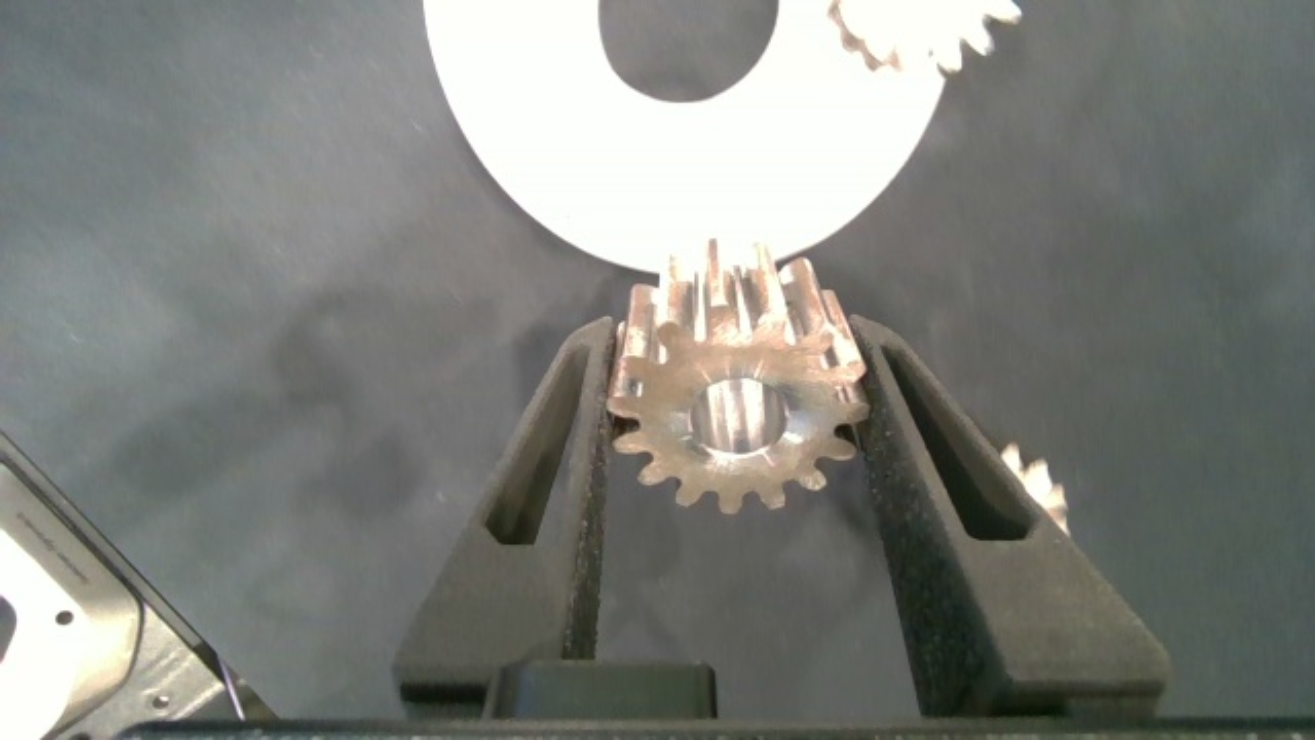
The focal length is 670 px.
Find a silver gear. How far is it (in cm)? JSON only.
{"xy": [736, 373], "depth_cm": 10.0}
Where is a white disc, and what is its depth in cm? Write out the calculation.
Location: (646, 175)
Opposite edges: (467, 135), (919, 135)
Apparent size = 919 - 467 = 452 px
True size ~ 12.6 cm
Distance = focal length * true size / apparent size = 670 * 12.6 / 452 = 18.7 cm
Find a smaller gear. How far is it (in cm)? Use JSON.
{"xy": [907, 33], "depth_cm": 17.1}
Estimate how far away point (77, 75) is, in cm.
19.0
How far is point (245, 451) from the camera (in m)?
0.223
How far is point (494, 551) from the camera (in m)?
0.074
